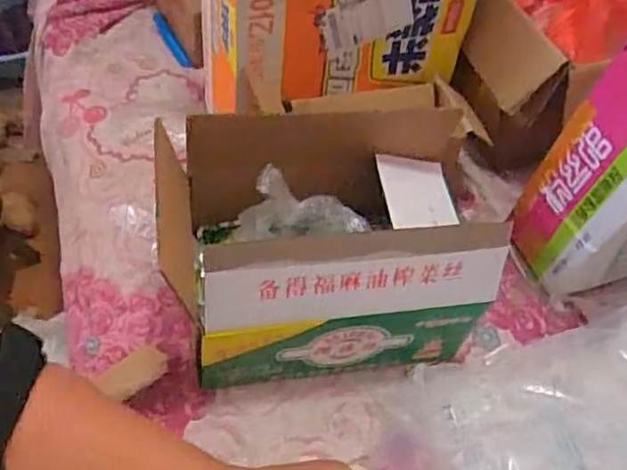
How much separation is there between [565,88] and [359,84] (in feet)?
0.952

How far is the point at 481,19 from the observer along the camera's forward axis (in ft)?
3.064

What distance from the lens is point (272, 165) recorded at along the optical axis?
0.788m

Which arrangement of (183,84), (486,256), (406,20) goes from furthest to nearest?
(183,84) → (406,20) → (486,256)

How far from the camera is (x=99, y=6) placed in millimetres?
1156

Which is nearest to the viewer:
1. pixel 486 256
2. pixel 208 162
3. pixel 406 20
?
pixel 486 256

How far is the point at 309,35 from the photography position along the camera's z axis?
0.834 m

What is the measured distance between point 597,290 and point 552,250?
12.2 centimetres

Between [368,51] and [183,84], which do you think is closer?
[368,51]

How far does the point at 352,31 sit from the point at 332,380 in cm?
46.3

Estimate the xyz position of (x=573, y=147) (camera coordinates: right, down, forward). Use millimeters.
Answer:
(318, -107, 783)

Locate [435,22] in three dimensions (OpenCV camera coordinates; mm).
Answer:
(171, -299, 900)

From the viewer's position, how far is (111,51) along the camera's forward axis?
1.081m

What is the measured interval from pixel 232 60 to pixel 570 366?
1.951 ft

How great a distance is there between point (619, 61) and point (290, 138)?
1.206ft

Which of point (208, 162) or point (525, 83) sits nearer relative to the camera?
point (208, 162)

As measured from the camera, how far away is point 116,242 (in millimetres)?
887

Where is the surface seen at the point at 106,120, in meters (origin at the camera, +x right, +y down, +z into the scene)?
(-0.325, -0.180, 1.008)

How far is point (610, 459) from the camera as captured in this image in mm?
796

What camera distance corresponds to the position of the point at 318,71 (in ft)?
2.913

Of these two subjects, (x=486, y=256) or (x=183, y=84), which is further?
(x=183, y=84)

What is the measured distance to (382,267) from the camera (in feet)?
2.185

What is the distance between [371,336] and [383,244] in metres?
0.140
